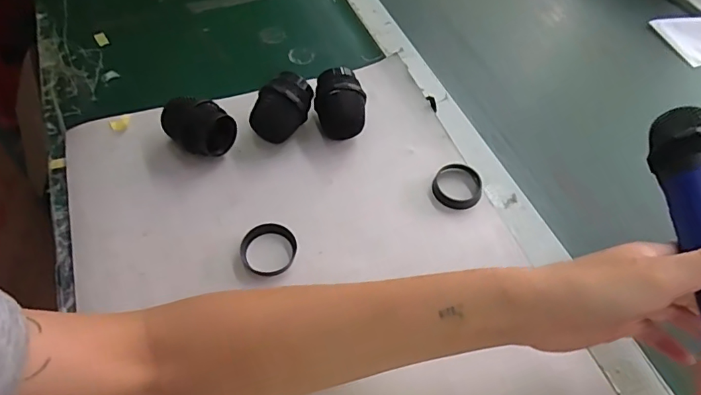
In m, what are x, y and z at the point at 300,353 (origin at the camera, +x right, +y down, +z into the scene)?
(-0.029, 0.091, 0.282)

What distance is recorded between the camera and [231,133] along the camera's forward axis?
43.0cm

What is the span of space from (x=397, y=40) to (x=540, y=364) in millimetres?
383

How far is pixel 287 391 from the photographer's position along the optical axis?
290mm

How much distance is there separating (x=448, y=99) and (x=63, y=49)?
42.6 cm

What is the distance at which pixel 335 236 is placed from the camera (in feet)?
1.32

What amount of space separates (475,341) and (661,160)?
18.2 cm

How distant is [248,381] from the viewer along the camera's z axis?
0.28 meters

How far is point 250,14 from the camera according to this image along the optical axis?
57.5 cm

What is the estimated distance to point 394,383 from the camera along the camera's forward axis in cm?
32.2

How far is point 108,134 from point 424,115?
30.3 cm

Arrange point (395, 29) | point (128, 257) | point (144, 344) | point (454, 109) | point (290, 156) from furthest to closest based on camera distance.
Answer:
point (395, 29) > point (454, 109) > point (290, 156) > point (128, 257) > point (144, 344)

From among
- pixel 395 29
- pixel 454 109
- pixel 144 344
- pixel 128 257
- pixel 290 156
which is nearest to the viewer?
pixel 144 344

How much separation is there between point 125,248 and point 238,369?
16.9 centimetres

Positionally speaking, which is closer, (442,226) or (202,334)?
(202,334)

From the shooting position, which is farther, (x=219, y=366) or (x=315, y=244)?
(x=315, y=244)

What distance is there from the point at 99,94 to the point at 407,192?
32.8cm

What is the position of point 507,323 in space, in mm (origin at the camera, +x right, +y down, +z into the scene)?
(90, 72, 277)

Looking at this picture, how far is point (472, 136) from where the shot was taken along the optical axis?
481mm

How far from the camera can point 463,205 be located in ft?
1.39

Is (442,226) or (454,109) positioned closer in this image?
(442,226)

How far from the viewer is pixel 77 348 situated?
0.25 metres

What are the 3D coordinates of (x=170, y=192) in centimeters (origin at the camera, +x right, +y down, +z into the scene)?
(-15.9, -0.4, 42.7)
